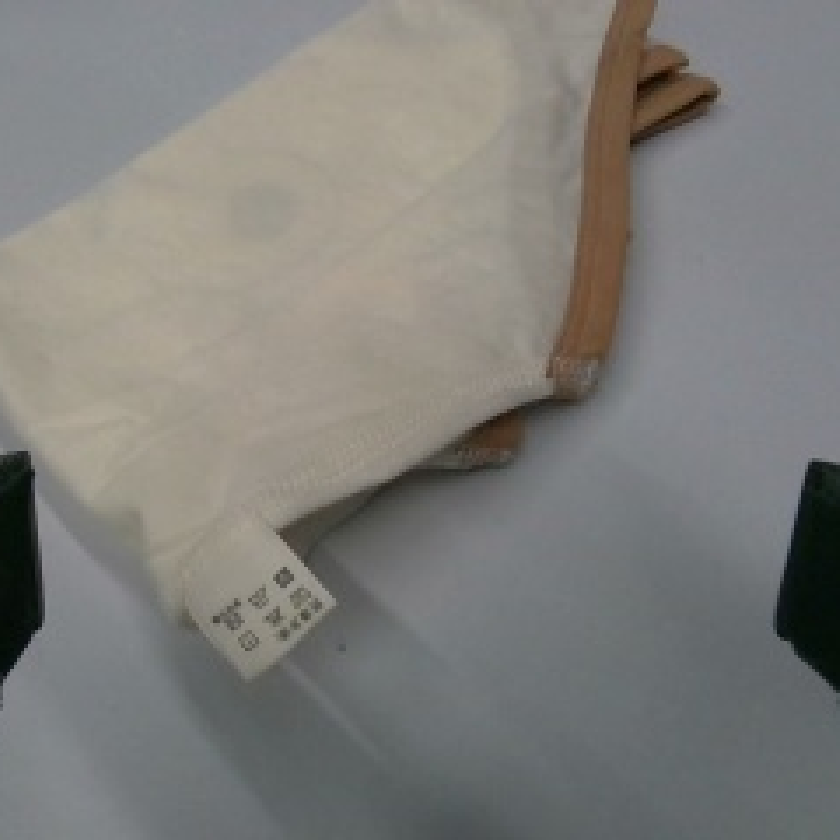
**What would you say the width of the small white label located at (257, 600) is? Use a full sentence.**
The span of the small white label located at (257, 600) from edge to edge is 1.9 centimetres.

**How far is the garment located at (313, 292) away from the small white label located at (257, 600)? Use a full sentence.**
The garment located at (313, 292) and the small white label located at (257, 600) sit about 9.0 centimetres from each other.

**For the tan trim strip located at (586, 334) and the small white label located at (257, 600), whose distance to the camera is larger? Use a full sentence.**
From the camera's viewpoint, the farther of the tan trim strip located at (586, 334) and the small white label located at (257, 600) is the tan trim strip.

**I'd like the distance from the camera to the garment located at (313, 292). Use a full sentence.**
The distance between the lens and the garment located at (313, 292) is 19.1 centimetres.

